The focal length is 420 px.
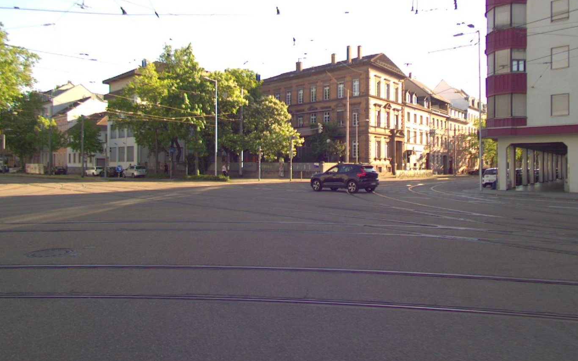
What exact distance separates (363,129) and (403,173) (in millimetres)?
8586

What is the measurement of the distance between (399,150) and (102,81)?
50117mm

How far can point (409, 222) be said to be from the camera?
1074cm

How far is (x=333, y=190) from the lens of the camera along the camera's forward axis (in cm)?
2408

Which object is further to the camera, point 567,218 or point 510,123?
point 510,123

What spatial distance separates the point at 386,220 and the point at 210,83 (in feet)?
123

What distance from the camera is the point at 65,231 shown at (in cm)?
935

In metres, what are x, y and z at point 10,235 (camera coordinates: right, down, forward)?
(-5.59, 1.07, 8.93)

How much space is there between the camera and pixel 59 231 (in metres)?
9.31

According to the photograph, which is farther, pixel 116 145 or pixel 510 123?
pixel 116 145

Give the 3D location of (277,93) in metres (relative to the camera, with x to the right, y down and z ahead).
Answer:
(-1.92, -14.19, 70.10)

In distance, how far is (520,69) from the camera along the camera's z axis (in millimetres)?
25300

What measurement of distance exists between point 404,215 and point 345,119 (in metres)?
48.8

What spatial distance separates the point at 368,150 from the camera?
187 ft

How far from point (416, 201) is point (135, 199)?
11.6 m

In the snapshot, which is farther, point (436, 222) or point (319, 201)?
point (319, 201)

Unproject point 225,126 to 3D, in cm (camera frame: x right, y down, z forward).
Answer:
(-849, -715, 5744)

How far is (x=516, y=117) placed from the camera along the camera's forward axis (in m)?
25.3

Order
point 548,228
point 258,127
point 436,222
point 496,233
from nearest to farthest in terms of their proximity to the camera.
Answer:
point 496,233
point 548,228
point 436,222
point 258,127

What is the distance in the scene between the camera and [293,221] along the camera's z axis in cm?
1070

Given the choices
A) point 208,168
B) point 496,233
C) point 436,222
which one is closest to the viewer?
point 496,233

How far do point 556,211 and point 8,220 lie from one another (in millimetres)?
15553

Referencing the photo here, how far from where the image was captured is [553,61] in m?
24.2
